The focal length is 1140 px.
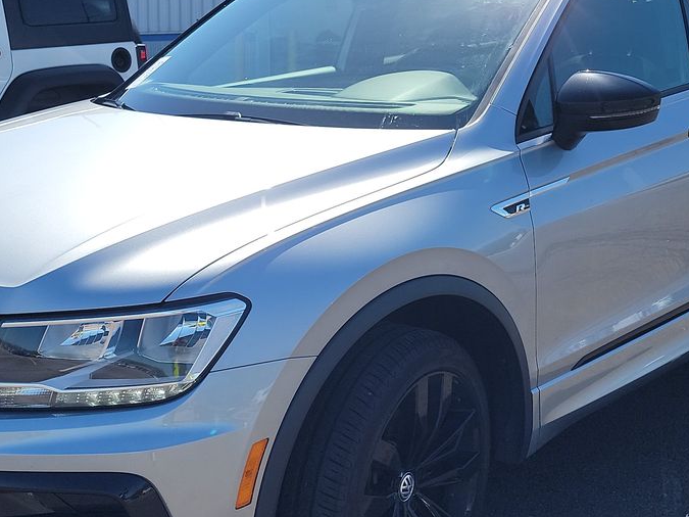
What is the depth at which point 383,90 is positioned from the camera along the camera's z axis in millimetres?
3342

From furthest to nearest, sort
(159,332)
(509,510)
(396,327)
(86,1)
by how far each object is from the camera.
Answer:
(86,1)
(509,510)
(396,327)
(159,332)

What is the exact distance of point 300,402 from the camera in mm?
2483

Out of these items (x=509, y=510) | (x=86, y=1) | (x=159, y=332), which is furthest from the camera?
(x=86, y=1)

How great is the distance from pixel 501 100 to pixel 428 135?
273 millimetres

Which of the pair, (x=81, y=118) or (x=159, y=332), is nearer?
(x=159, y=332)

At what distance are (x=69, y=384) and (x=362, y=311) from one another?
0.66 metres

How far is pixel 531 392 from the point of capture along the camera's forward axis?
3.14 metres

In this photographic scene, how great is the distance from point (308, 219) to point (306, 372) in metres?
0.35

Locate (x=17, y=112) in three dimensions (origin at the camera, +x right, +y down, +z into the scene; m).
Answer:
(-2.14, -0.96, 7.48)

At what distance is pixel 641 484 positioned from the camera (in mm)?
3803

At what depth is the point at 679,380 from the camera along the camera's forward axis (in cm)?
479

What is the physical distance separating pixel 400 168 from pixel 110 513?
43.3 inches

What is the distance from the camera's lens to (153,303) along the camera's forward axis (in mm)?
2360

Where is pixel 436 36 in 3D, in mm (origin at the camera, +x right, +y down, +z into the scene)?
(285, -689, 3488)

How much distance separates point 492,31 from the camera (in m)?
3.37

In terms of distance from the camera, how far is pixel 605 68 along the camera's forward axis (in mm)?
3581

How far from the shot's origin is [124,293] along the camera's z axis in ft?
7.78

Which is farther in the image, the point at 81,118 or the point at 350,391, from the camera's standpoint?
the point at 81,118

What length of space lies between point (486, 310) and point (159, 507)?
1008mm

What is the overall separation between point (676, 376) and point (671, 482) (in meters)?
1.12

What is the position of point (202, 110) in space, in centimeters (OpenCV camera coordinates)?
(-44, -46, 355)

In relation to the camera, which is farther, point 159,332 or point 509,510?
point 509,510
